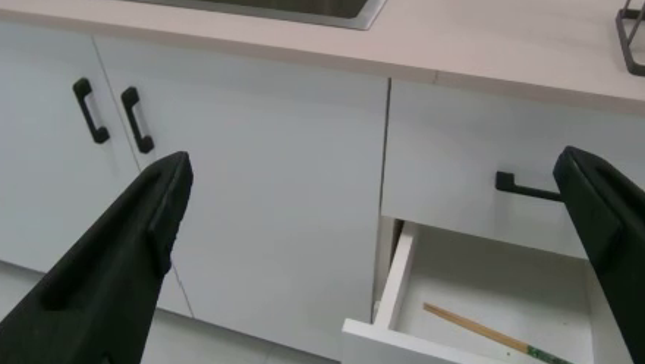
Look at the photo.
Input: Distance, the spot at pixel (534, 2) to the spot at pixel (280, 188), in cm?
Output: 42.6
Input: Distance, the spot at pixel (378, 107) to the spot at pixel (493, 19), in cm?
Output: 18.6
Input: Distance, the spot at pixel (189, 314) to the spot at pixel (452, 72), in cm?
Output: 76.0
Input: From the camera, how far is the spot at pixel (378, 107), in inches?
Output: 21.7
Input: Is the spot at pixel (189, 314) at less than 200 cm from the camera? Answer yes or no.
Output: yes
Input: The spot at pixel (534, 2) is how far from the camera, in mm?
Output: 628
